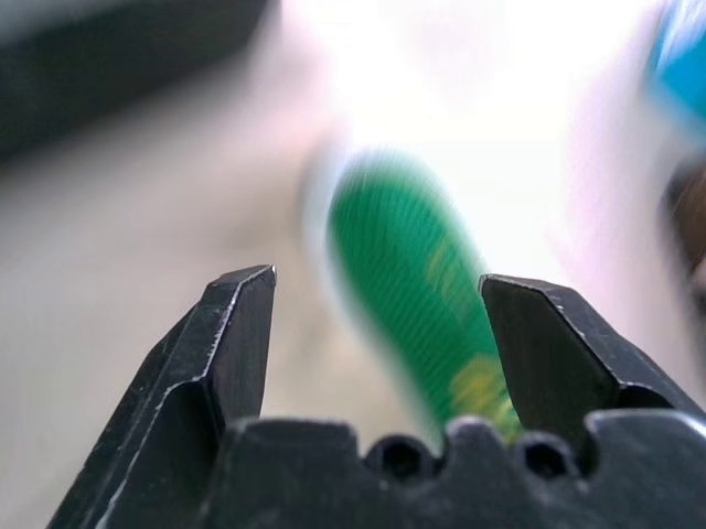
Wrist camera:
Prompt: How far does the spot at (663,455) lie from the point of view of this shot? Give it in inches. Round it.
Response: Depth: 2 in.

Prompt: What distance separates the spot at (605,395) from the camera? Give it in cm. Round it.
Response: It's 6 cm away.

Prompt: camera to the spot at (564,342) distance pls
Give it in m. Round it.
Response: Close to 0.07 m.

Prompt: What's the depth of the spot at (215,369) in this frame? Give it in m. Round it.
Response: The camera is 0.06 m from the spot at (215,369).

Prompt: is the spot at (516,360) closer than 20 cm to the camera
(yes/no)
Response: yes

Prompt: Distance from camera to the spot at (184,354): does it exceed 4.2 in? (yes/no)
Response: no

